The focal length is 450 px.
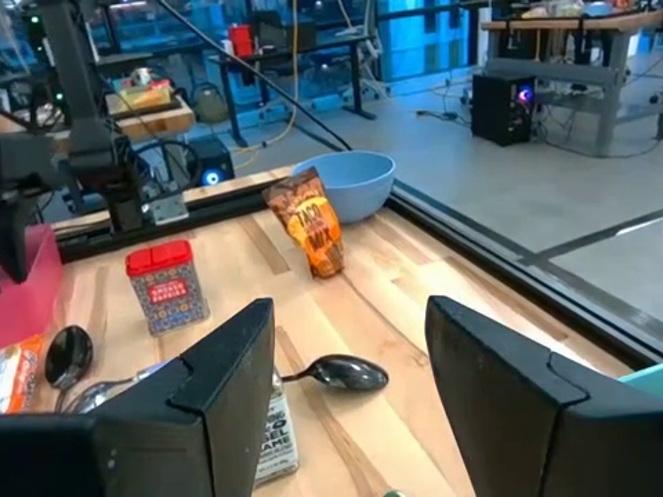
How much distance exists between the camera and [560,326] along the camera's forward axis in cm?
41.6

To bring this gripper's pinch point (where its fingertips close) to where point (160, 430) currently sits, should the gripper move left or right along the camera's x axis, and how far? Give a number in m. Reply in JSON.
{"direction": "left", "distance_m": 0.025}

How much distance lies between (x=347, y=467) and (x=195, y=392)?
0.938ft

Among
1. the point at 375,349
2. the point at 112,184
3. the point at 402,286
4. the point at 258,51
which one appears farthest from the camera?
the point at 258,51

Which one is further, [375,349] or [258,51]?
[258,51]

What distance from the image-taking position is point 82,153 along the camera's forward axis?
572 mm

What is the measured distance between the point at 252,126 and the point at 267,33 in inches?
35.28

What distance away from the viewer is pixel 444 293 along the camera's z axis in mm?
480

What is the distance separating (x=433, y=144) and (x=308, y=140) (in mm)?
1087

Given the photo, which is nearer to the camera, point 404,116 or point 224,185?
point 224,185

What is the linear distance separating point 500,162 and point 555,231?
105.6 cm

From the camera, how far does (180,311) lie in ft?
1.533

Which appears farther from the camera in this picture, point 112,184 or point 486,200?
point 486,200

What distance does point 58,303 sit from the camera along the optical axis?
547 millimetres

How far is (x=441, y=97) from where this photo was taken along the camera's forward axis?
4852 mm

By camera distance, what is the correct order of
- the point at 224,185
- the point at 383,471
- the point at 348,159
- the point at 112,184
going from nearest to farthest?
the point at 383,471, the point at 112,184, the point at 348,159, the point at 224,185

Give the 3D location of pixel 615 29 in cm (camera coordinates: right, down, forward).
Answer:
(155.7, -120.1, 248.1)

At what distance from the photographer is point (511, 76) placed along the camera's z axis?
3.261 metres

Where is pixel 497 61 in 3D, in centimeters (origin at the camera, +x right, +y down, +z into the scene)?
(127.6, -143.8, 346.3)

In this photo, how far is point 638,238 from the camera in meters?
2.151

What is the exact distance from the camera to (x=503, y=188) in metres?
2.833

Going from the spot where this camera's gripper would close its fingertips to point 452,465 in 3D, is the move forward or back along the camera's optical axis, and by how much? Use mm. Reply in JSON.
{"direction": "forward", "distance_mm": 198}

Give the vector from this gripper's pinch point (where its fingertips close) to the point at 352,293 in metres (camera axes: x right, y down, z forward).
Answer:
(0.016, 0.032, 0.389)

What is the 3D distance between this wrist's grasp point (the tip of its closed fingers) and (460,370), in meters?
0.026

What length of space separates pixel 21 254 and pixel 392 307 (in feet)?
1.185

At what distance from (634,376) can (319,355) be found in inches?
10.26

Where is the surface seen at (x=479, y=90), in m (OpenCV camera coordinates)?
(1.145, -1.223, 3.488)
